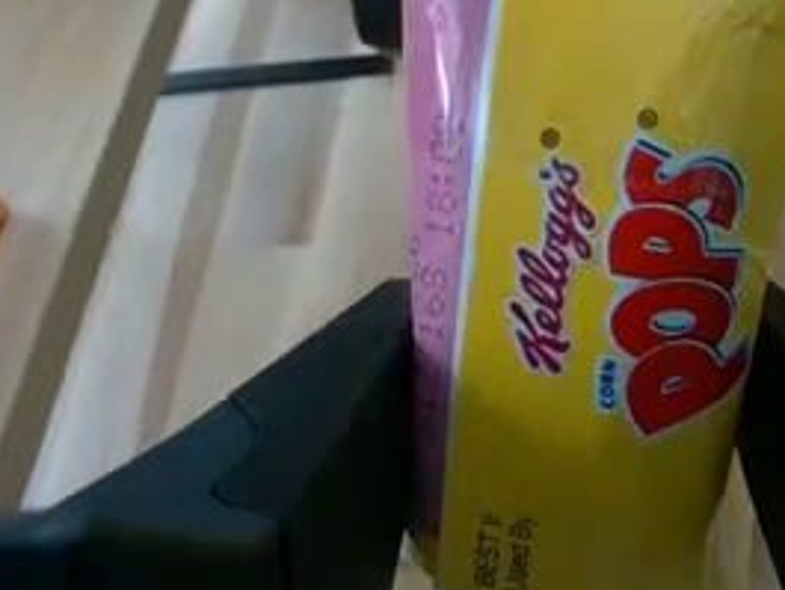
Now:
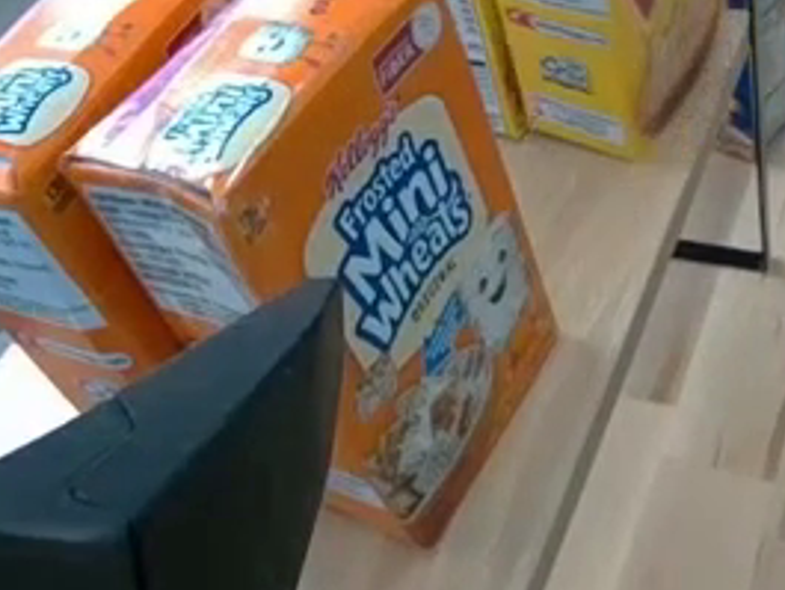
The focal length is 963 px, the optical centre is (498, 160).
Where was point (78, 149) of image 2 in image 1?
out of view
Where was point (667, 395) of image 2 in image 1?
[302, 235]
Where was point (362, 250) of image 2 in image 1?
out of view
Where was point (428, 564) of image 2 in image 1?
out of view
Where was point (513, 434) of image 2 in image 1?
out of view
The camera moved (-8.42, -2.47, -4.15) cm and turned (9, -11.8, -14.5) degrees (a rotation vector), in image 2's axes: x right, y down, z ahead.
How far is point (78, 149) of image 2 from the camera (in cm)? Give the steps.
Match in image 1: out of view, so can't triangulate
Estimated depth ≈ 17.2 cm
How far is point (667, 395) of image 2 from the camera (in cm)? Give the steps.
Match in image 1: (302, 235)
Lens distortion: small
Without the rotation = (302, 235) rotated by (-9, 11.8, 14.5) degrees = (468, 359)
Disparity in x = 468 − 667 = -199 px
Pixels from centre = 468 − 498 = -30 px
Depth = (focal length × move right − pixels from centre × move ahead) ÷ disparity = (963 × (-8.42) − (-30) × (-4.15)) ÷ (-199) = (-8108.46 − 124.5) ÷ (-199) = -8232.96 ÷ (-199) = 41.4 cm
